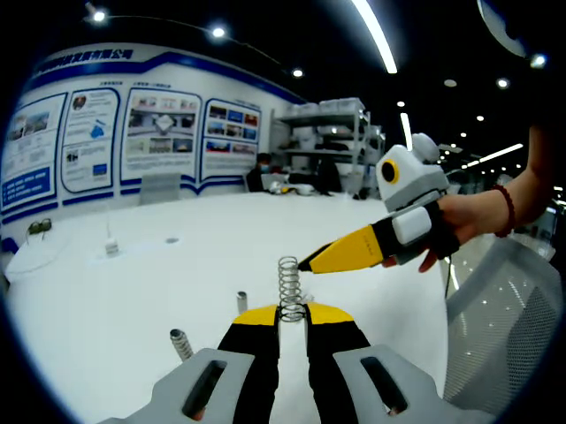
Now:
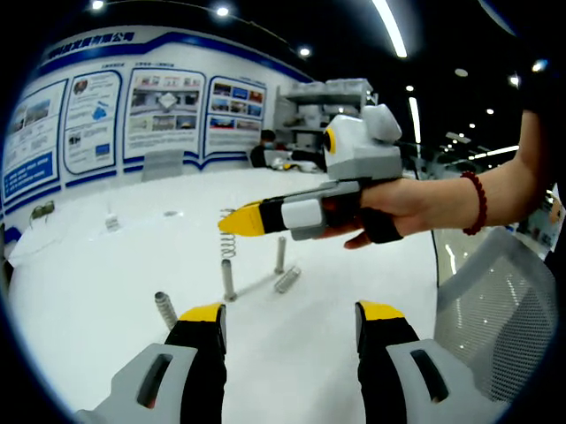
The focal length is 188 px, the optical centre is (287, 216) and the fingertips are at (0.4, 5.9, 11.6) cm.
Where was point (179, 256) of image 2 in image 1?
[187, 286]
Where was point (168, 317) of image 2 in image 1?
[184, 354]
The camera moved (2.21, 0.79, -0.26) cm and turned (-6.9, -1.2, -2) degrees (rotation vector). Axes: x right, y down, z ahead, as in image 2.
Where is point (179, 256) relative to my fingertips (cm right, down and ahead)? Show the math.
Match in image 1: (187, 286)
Lens distortion: large, but it mostly cancels out here
Without the rotation = (187, 286) rotated by (6.9, 1.2, 2) degrees = (193, 257)
Disparity in x = 193 - 179 = 14 px
Pixels from centre = 193 - 287 = -94 px
Depth = (focal length * move right - pixels from centre * move ahead) / disparity = (188 * 2.21 - (-94) * (-0.26)) / 14 = (415.48 - 24.44) / 14 = 391.04 / 14 = 27.9 cm
Right of the camera: about -18.4 cm
Down from the camera: about 6.9 cm
Offset = (right, down, depth) - fingertips = (-18.4, 6.9, 27.9) - (0.4, 5.9, 11.6) = (-18.8, 1.0, 16.3) cm
Between the fingers? no
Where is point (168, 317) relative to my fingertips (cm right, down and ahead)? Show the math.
Match in image 1: (184, 354)
Lens distortion: too large to triangulate
Depth by eye: about 13.8 cm
Right of the camera: about -11.8 cm
Down from the camera: about 10.0 cm
Offset = (right, down, depth) - fingertips = (-11.8, 10.0, 13.8) - (0.4, 5.9, 11.6) = (-12.2, 4.1, 2.2) cm
Between the fingers? no
